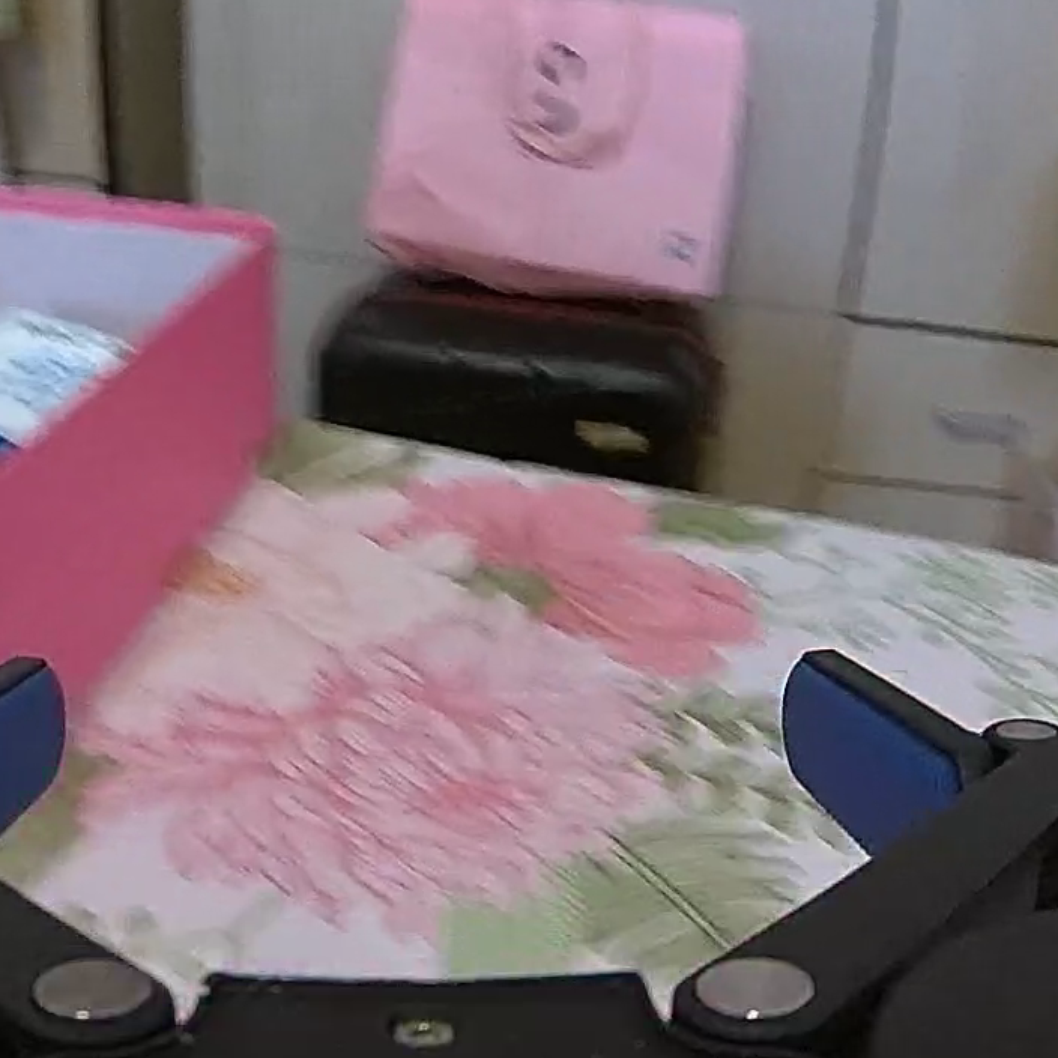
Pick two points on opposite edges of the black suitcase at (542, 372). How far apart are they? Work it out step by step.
True size: about 34.8 cm
Endpoints: (326, 335), (717, 403)
Size in the image = sqrt((717 - 326)^2 + (403 - 335)^2) = 397 px
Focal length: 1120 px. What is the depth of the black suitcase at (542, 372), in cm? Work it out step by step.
Depth = focal length * true size / size in the image = 1120 * 34.8 / 397 = 98.2 cm
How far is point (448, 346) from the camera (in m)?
0.965
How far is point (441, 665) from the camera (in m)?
0.393
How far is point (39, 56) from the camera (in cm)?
125.9
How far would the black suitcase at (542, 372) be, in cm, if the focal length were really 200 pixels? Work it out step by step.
Depth = focal length * true size / size in the image = 200 * 34.8 / 397 = 17.5 cm
